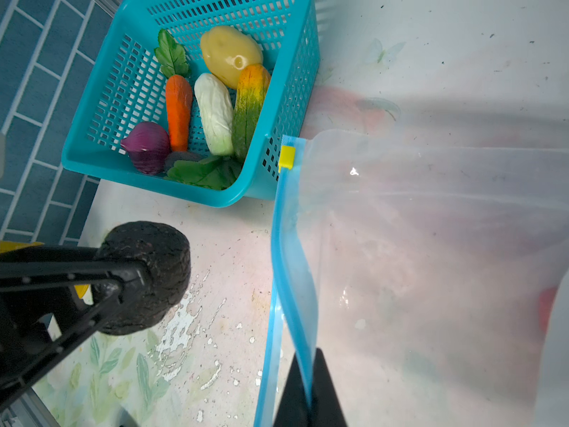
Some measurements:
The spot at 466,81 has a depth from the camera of 0.23 metres.
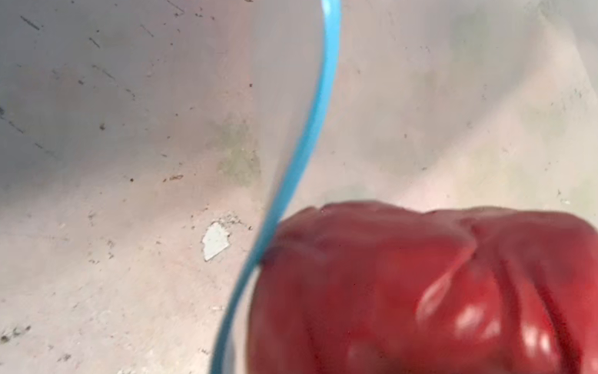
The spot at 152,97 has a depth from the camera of 0.20 metres.
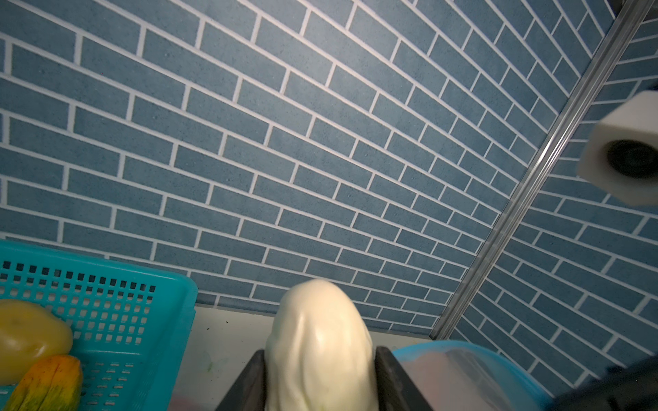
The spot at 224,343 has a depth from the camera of 0.38 metres.
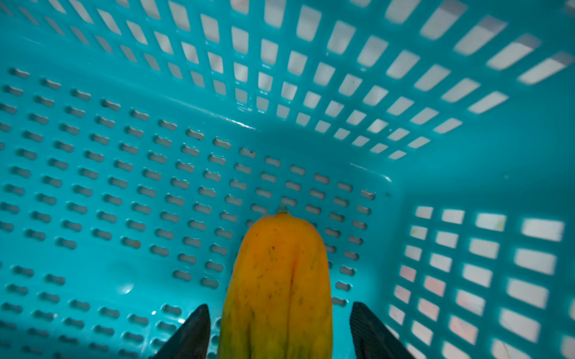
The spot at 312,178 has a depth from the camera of 0.12 metres.
